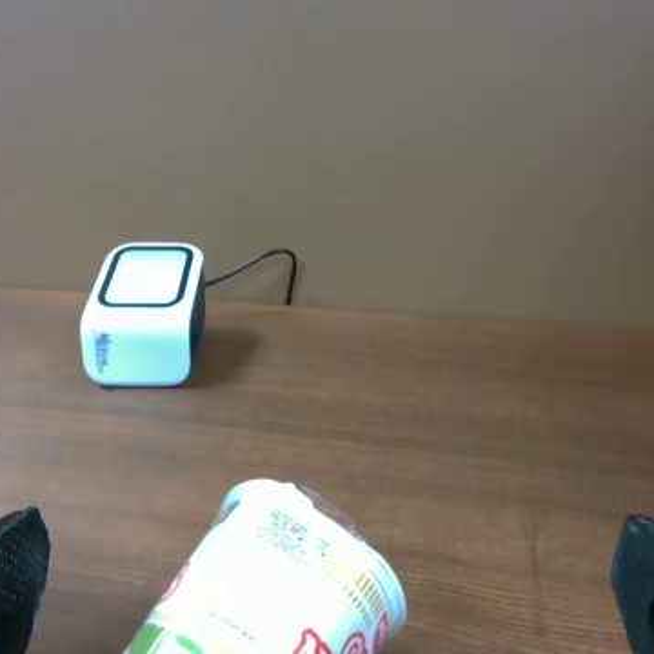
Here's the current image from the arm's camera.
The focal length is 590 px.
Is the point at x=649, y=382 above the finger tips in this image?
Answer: Yes.
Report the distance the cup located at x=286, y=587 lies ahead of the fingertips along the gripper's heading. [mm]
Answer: Approx. 85 mm.
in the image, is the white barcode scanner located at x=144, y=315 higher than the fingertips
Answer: Yes.
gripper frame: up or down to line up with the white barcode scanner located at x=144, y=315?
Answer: It's down in the gripper's frame.
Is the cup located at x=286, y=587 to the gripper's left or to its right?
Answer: Left, that's it.
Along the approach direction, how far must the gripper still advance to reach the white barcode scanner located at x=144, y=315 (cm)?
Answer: 36.8 cm more.
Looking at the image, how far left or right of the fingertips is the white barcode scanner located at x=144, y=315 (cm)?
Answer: Should be 15.4 cm left.
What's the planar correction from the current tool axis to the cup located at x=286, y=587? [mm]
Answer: Shift 17 mm left and 107 mm down.
